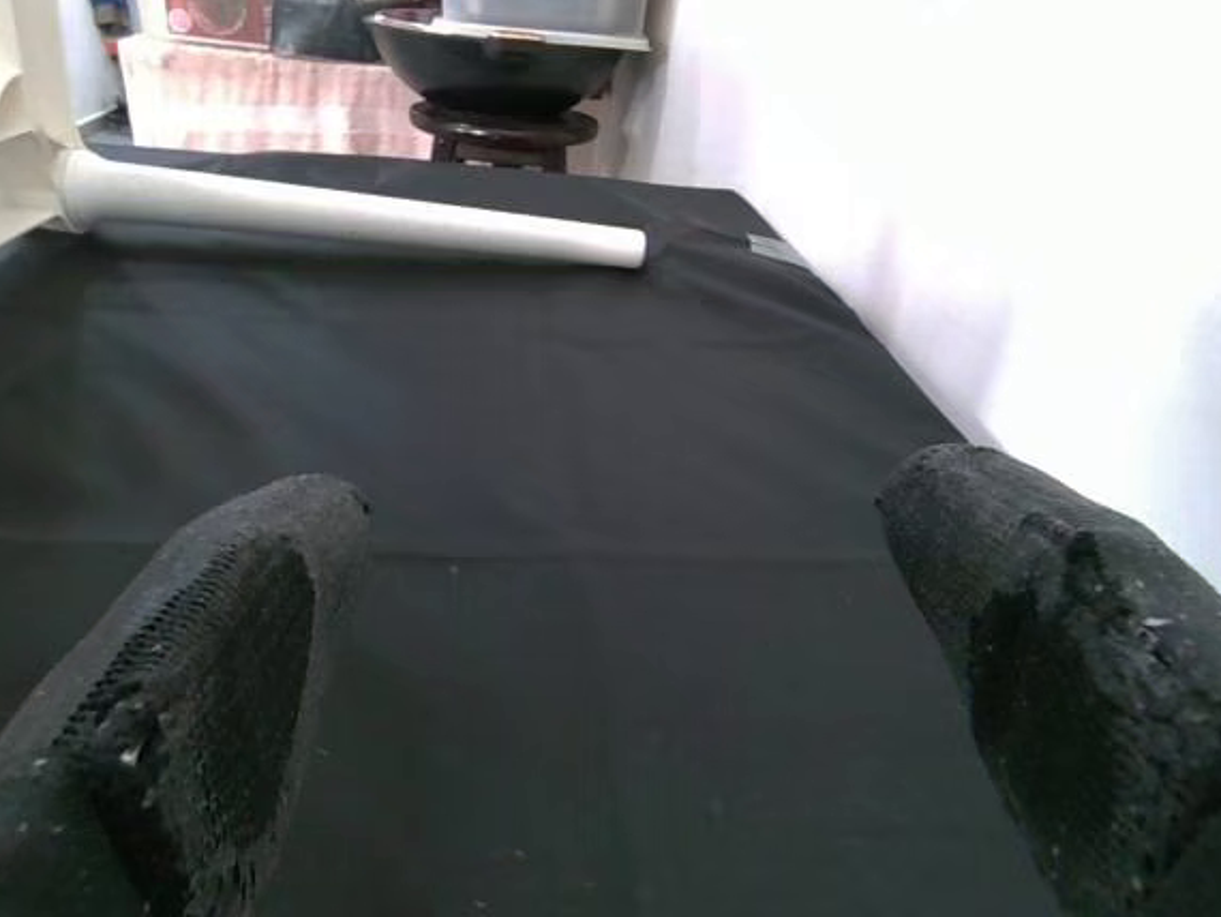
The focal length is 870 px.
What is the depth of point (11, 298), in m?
0.501
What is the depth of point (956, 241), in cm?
51.5
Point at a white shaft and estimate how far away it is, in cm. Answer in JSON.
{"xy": [103, 189], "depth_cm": 58.4}
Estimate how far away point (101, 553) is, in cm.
32.2
